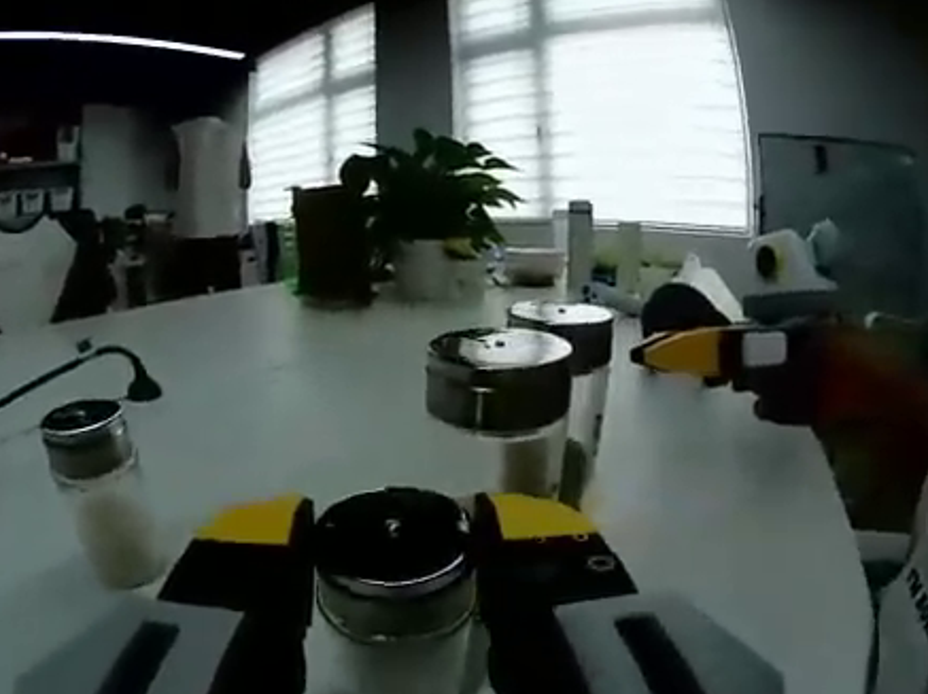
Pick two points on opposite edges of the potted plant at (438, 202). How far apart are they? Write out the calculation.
Actual size ~ 33.5 cm
Edge pixels: (414, 147), (476, 287)
Size in the image = sqrt((476 - 414)**2 + (287 - 147)**2) = 153 px
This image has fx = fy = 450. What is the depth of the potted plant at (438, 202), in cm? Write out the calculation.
Distance from the camera = focal length * actual size / size in the image = 450 * 33.5 / 153 = 98.5 cm
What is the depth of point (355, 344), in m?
0.622
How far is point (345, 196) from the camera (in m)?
0.963
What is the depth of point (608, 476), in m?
0.265
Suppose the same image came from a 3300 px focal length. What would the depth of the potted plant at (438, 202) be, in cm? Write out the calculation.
Distance from the camera = focal length * actual size / size in the image = 3300 * 33.5 / 153 = 722.5 cm
